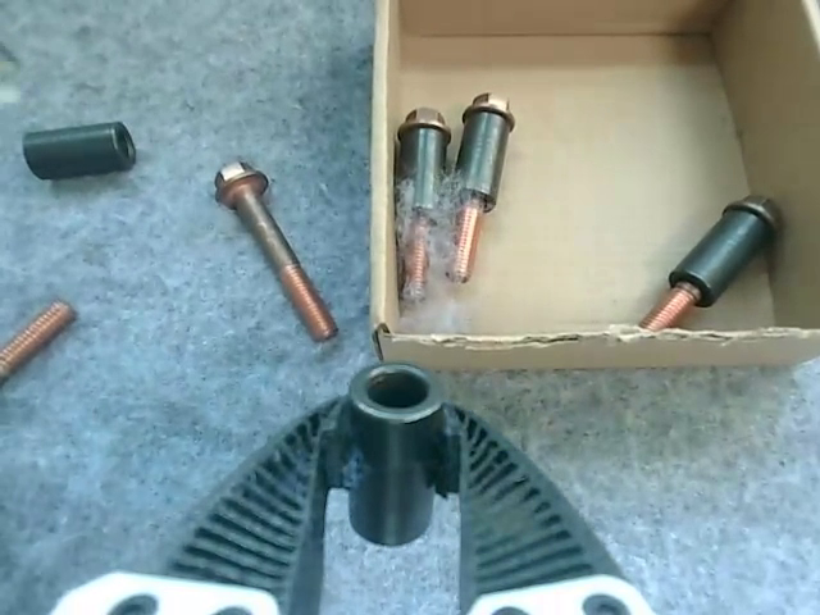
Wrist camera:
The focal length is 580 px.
Suppose a depth sensor's output is colored so far things are bright and near things are dark. Which of the upright black sleeve located at 395,454 or the loose black sleeve located at 81,150 shows up brighter?
the loose black sleeve
If you cut the photo in half but wanted to keep the part of the cardboard box located at 551,338, which half would you keep, right or left?
right
To look directly at the loose black sleeve located at 81,150, should a person sharing the camera's viewpoint turn left or right?
left
Which side of the cardboard box located at 551,338 do I nudge, left or right, so it ends up farther from the middle of the image?
left
